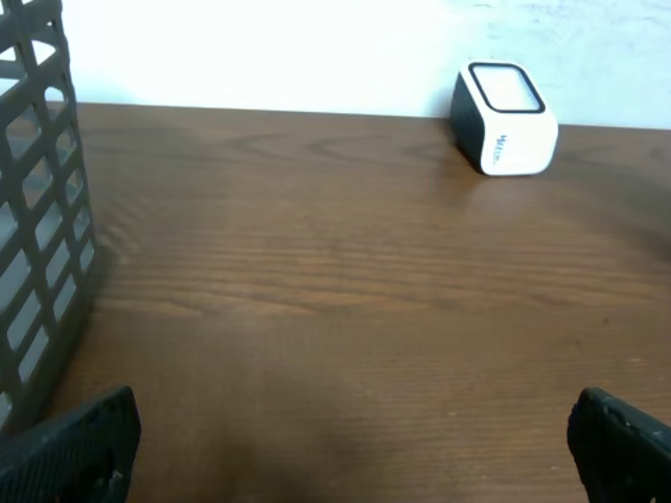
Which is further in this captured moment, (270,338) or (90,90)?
(90,90)

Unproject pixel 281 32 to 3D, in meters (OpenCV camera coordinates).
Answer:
(-0.061, -0.249, 0.518)

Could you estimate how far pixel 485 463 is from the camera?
9.34 inches

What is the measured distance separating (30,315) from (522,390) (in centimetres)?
26.6

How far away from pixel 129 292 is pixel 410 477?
0.21 metres

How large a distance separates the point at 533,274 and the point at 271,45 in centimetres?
38.4

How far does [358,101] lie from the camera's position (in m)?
0.58

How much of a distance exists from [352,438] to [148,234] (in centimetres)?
22.8

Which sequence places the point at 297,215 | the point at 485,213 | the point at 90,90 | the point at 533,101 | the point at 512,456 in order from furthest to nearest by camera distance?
the point at 90,90
the point at 533,101
the point at 485,213
the point at 297,215
the point at 512,456

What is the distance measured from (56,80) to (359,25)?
1.304 feet

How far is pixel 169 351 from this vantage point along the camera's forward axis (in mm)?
277

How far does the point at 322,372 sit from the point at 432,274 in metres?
0.13

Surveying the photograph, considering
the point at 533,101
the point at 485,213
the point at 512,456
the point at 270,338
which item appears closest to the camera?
the point at 512,456

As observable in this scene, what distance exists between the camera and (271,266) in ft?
1.13

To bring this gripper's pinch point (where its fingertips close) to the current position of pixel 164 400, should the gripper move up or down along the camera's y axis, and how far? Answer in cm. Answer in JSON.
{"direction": "down", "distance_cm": 4.8}

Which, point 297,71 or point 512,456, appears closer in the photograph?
point 512,456

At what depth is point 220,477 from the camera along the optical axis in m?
0.22

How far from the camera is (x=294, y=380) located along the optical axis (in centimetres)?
26.8

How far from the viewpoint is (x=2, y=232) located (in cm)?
17.7

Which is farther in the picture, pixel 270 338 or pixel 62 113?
pixel 270 338

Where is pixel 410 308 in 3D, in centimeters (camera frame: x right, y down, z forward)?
(5.3, 4.0, 32.2)

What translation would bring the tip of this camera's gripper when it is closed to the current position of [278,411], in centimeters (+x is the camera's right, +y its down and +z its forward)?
(-3.4, 5.5, 15.7)

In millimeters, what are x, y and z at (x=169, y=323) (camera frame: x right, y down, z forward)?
(-106, 46, 295)

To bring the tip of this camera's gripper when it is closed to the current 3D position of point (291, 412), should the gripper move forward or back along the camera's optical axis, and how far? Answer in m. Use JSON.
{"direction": "forward", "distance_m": 0.156}

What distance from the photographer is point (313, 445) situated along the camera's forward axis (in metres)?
0.24

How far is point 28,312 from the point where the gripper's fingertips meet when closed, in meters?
0.17

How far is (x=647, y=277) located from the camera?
0.37 m
